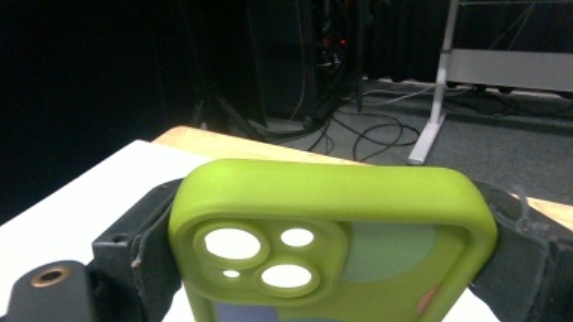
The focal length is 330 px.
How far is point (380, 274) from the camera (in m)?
0.081
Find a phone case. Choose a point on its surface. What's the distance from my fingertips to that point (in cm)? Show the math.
Where the fingertips would meet: pixel (313, 197), depth ≈ 11.2 cm
Phone case: pixel (331, 253), depth ≈ 7.4 cm
Forward = object depth - fingertip depth = 7.4 - 11.2 = -3.8 cm
Right of the fingertips ≈ 0.1 cm
Down from the fingertips ≈ 1.0 cm
Total distance = √(forward² + right² + down²) = √((-3.8)² + 0.1² + 1.0²) = 3.9 cm
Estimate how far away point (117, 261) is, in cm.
6.4
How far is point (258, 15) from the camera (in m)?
1.352
